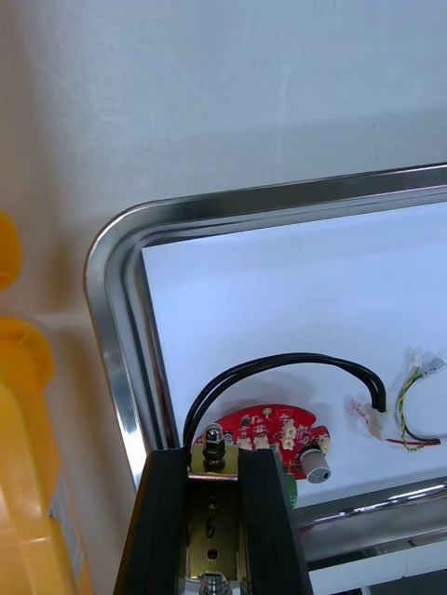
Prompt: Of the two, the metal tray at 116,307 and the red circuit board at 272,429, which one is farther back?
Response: The red circuit board.

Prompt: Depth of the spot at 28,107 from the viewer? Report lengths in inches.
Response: 6.9in.

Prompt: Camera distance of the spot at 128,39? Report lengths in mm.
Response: 173mm.

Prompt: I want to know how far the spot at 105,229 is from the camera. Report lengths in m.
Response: 0.168m.

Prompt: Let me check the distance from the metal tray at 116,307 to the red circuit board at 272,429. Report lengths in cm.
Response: 12.5cm.

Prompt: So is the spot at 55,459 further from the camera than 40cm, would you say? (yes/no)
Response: No.

